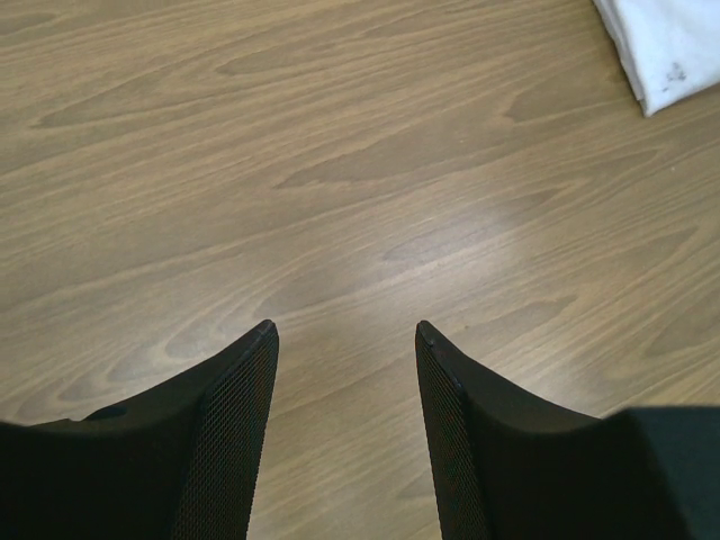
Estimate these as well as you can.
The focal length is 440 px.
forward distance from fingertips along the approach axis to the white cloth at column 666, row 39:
12 inches.
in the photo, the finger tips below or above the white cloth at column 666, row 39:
Below.
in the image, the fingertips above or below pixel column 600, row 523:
Above.
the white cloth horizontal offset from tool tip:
Right by 10 inches.
